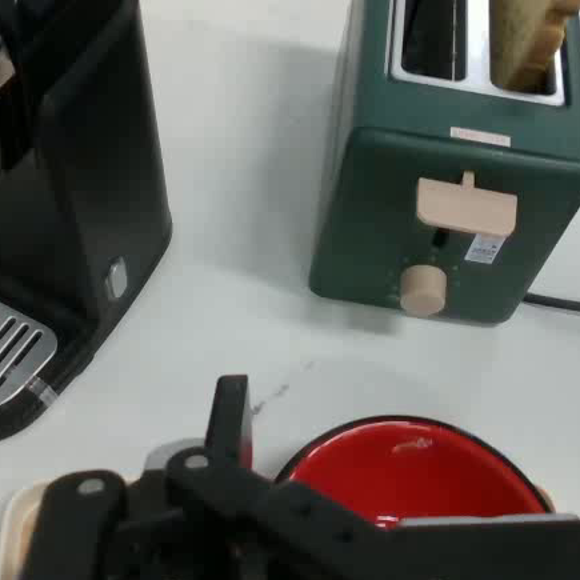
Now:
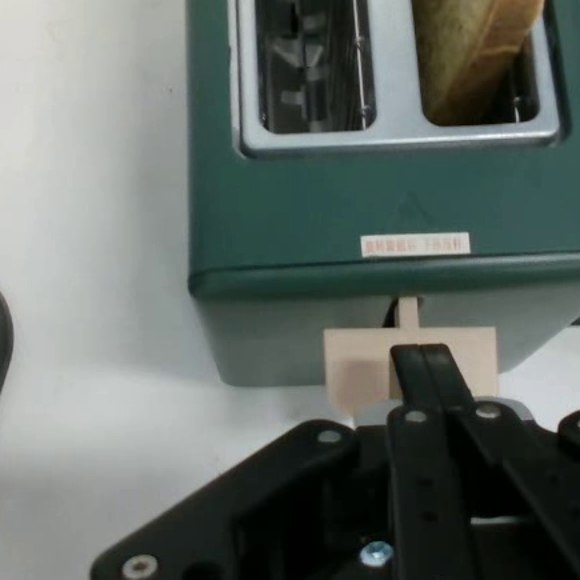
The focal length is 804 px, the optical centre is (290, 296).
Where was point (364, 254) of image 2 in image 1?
[451, 135]
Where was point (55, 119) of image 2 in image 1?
[218, 121]
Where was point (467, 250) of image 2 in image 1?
[508, 145]
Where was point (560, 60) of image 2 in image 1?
[568, 74]
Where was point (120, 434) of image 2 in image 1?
[231, 310]
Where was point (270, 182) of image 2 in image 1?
[403, 94]
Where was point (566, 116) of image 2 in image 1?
[568, 97]
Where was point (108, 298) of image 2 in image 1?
[236, 229]
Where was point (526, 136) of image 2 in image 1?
[546, 102]
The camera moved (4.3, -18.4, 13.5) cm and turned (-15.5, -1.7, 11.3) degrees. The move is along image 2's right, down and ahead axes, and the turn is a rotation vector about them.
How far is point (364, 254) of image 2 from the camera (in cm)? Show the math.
Match in image 1: (451, 135)
Lens distortion: small
With the camera's turn undone = (451, 135) rotated by (15.5, 1.7, -11.3) degrees = (432, -147)
Disparity in y = -147 − 254 = -401 px
Pixels from centre = -147 − 296 = -443 px
Depth = (focal length × move down − pixels from centre × move ahead) ÷ disparity = (804 × (-18.4) − (-443) × 13.5) ÷ (-401) = (-14793.6 − (-5980.5)) ÷ (-401) = -8813.1 ÷ (-401) = 22.0 cm
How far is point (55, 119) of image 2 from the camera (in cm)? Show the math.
Match in image 1: (218, 121)
Lens distortion: small
With the camera's turn undone = (218, 121) rotated by (15.5, 1.7, -11.3) degrees = (177, -107)
Disparity in y = -107 − 119 = -226 px
Pixels from centre = -107 − 296 = -403 px
Depth = (focal length × move down − pixels from centre × move ahead) ÷ disparity = (804 × (-18.4) − (-403) × 13.5) ÷ (-226) = (-14793.6 − (-5440.5)) ÷ (-226) = -9353.1 ÷ (-226) = 41.4 cm
